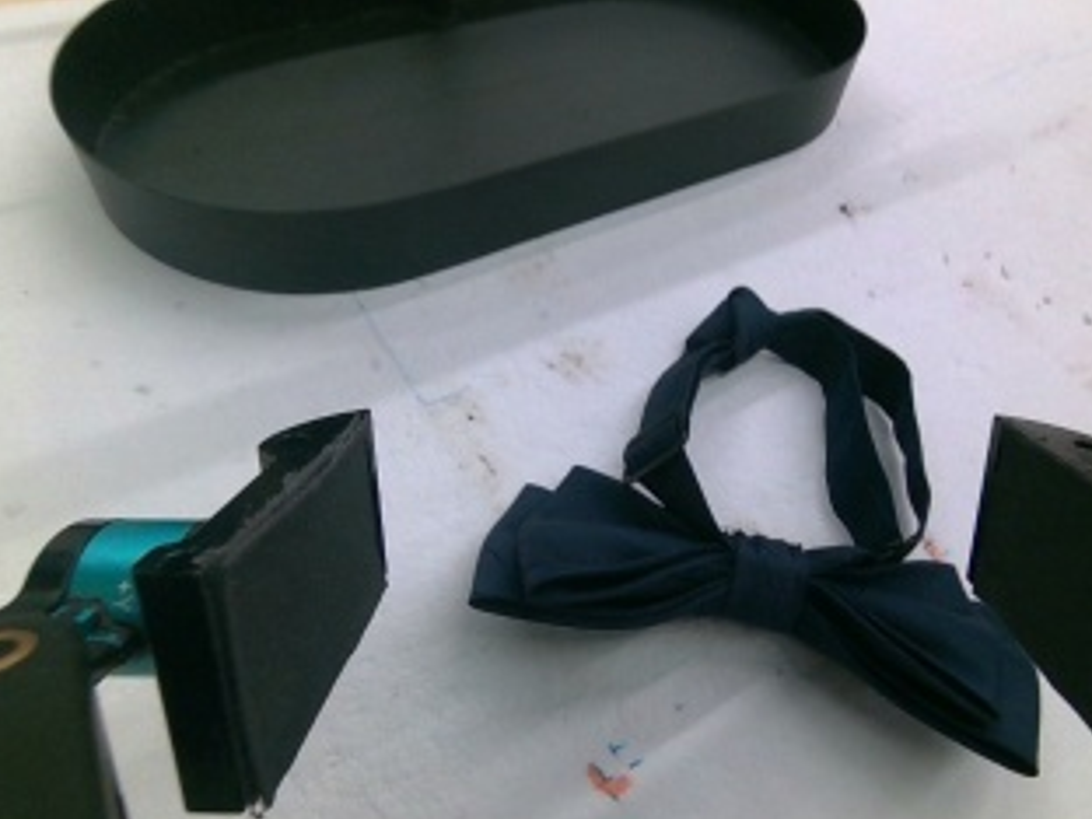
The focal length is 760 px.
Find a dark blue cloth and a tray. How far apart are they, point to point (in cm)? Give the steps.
Dark blue cloth: pixel (603, 558), depth ≈ 15.6 cm
Tray: pixel (330, 145), depth ≈ 27.1 cm
Difference across the image ≈ 16.0 cm
Depth difference = 27.1 - 15.6 = 11.5 cm
Straight-line distance = sqrt(difference across the image^2 + depth difference^2) = sqrt(16.0^2 + 11.5^2) = 19.7 cm
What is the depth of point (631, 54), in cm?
33.1
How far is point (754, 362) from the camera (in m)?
0.23
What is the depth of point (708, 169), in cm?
27.7
